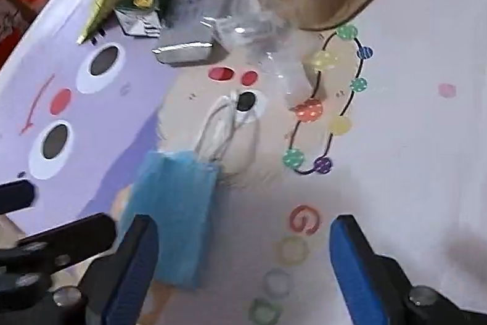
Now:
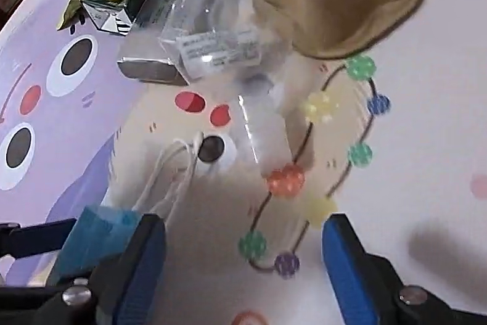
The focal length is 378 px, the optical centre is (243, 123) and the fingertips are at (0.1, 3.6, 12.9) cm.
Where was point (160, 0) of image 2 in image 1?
[182, 5]
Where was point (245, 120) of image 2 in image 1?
[270, 76]
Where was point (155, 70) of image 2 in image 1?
[190, 52]
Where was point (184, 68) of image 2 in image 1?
[221, 41]
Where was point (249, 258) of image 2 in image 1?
[293, 167]
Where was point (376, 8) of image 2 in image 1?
out of view
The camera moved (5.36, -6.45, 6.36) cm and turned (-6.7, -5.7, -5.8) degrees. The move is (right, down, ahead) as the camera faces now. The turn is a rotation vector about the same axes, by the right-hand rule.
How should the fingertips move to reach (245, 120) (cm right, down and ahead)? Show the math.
Same point in image 1: (270, 76)
Lens distortion: small
Corrected for the turn = (270, 76) rotated by (6.7, 5.7, 5.8) degrees = (316, 34)
Shift in y = 34 - 120 = -86 px
Pixels from centre = 34 - 123 = -89 px
Depth = (focal length * move down - pixels from centre * move ahead) / shift = (378 * (-6.45) - (-89) * 6.36) / (-86) = (-2438.1 - (-566.04)) / (-86) = -1872.06 / (-86) = 21.8 cm
Right of the camera = (x - centre x) * depth / focal length = (245 - 243) * 21.8 / 378 = 0.1 cm
Down from the camera = (y - centre y) * depth / focal length = (120 - 123) * 21.8 / 378 = -0.2 cm
From the fingertips = (right, down, depth) - fingertips = (0.1, -0.2, 21.8) - (0.1, 3.6, 12.9) = (0.0, -3.8, 8.9) cm
Between the fingers? no
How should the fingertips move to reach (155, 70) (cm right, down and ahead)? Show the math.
Same point in image 1: (190, 52)
Lens distortion: small
Corrected for the turn = (190, 52) rotated by (6.7, 5.7, 5.8) degrees = (237, 3)
Shift in x = 237 - 155 = 82 px
Pixels from centre = 237 - 243 = -6 px
Depth = (focal length * move right - pixels from centre * move ahead) / shift = (378 * 5.36 - (-6) * 6.36) / 82 = (2026.08 - (-38.16)) / 82 = 2064.24 / 82 = 25.2 cm
Right of the camera: about -6.1 cm
Down from the camera: about -3.6 cm
From the fingertips = (right, down, depth) - fingertips = (-6.1, -3.6, 25.2) - (0.1, 3.6, 12.9) = (-6.2, -7.2, 12.3) cm
Between the fingers? no
